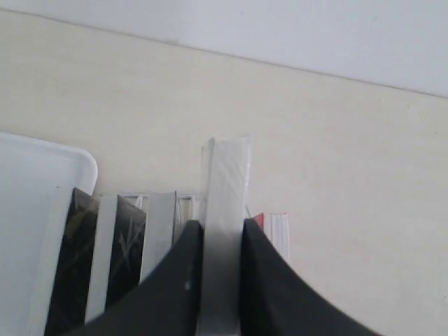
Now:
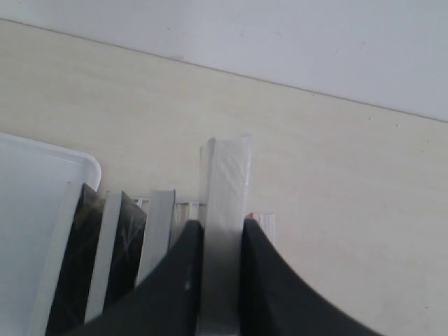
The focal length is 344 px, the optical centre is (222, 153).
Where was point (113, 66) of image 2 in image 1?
[104, 53]
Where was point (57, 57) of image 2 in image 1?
[45, 45]
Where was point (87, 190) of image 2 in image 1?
[78, 194]
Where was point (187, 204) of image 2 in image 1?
[190, 199]
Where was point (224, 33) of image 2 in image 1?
[223, 12]
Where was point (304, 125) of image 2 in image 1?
[310, 110]
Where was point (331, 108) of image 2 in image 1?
[339, 90]
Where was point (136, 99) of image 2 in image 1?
[131, 88]
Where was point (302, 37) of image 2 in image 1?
[308, 14]
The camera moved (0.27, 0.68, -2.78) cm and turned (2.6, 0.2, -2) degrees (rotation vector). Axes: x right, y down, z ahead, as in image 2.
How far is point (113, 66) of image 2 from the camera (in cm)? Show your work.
Match in image 1: (104, 53)
Lens distortion: small
Corrected for the turn = (104, 53) rotated by (-2.6, -0.2, 2) degrees = (107, 66)
Parallax in x = 107 - 113 = -6 px, too small to triangulate
Estimated depth: about 51.2 cm
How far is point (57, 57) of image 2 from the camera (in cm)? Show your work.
Match in image 1: (45, 45)
Lens distortion: small
Corrected for the turn = (45, 45) rotated by (-2.6, -0.2, 2) degrees = (49, 56)
Parallax in x = 49 - 57 = -8 px, too small to triangulate
Estimated depth: about 50.6 cm
